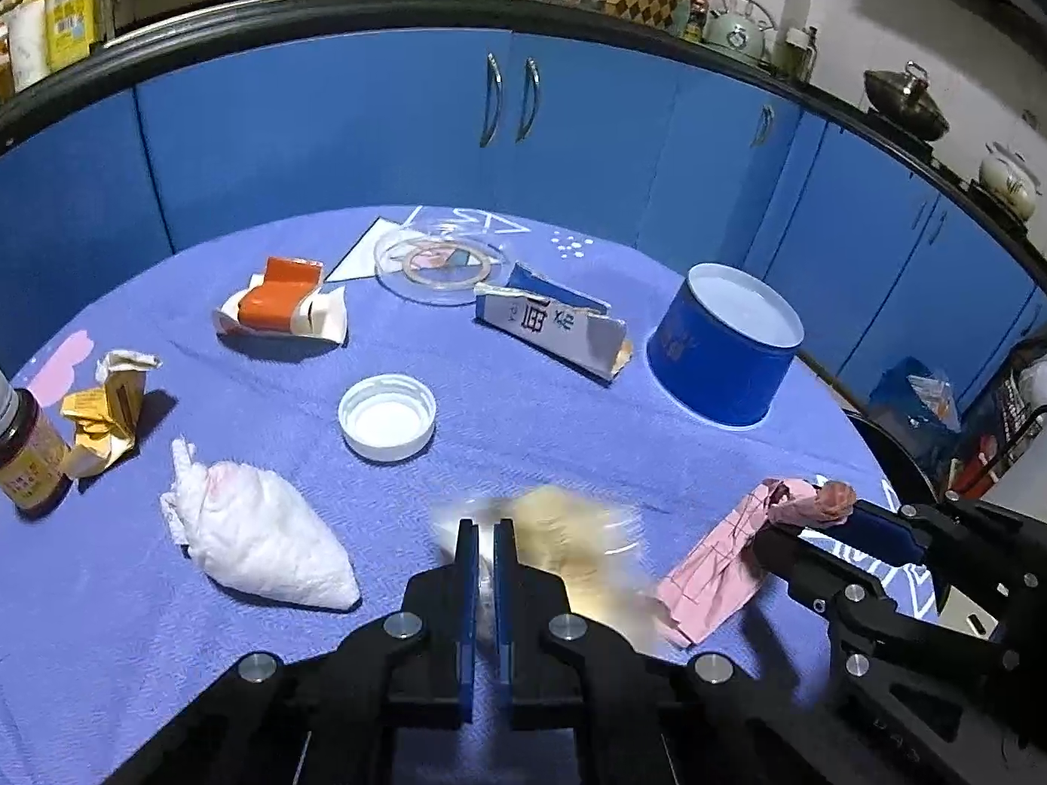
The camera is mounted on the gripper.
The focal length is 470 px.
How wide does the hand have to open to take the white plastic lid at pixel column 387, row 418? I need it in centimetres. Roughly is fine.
Maybe 4 centimetres.
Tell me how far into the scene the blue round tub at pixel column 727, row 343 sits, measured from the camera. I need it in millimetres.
Around 193 millimetres.
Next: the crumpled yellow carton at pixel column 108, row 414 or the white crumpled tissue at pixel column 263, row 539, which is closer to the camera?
The white crumpled tissue.
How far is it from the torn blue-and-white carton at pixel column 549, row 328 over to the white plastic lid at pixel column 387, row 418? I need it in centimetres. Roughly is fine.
~9 centimetres
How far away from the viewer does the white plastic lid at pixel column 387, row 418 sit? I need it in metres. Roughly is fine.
Approximately 0.19 metres.
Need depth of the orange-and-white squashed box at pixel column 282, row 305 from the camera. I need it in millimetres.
Roughly 199 millimetres.
